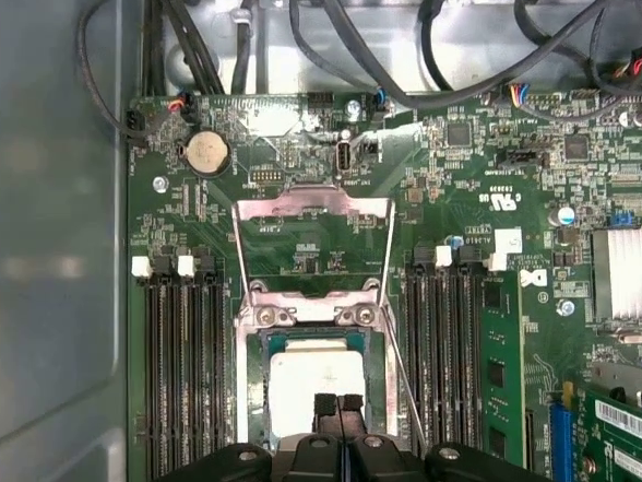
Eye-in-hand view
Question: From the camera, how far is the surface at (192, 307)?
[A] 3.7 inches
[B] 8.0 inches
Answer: B

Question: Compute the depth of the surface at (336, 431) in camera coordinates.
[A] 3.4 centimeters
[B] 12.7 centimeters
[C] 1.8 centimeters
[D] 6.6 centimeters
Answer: B

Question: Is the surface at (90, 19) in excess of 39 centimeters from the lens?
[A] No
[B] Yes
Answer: A

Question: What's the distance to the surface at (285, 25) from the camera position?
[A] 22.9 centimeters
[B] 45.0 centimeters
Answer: A

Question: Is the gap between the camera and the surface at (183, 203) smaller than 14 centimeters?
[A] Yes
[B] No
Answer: B

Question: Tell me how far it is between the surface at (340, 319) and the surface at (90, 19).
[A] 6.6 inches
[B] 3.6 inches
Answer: A

